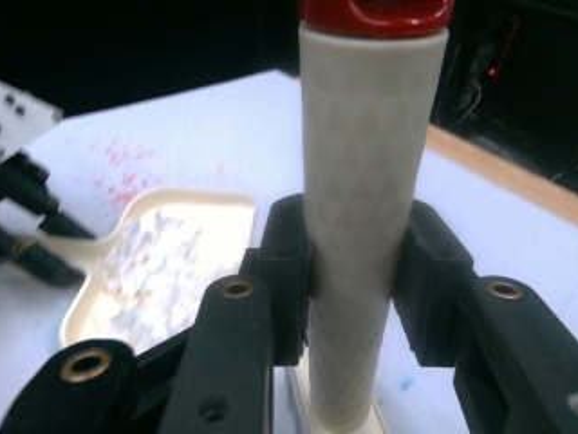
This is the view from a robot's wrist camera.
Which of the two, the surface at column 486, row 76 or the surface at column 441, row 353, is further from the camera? Given the surface at column 486, row 76 and the surface at column 441, row 353, the farther one from the lens is the surface at column 486, row 76.
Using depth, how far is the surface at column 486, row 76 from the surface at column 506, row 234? The surface at column 486, row 76 and the surface at column 506, row 234 are 166.9 cm apart.
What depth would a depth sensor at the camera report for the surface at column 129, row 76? The distance between the lens and the surface at column 129, row 76 is 108.6 cm.
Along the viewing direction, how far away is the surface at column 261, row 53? The surface at column 261, row 53 appears at a camera distance of 138.1 cm.
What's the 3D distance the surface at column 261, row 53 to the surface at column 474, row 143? A string stretched from the surface at column 261, row 53 to the surface at column 474, row 143 would measure 108.8 cm.
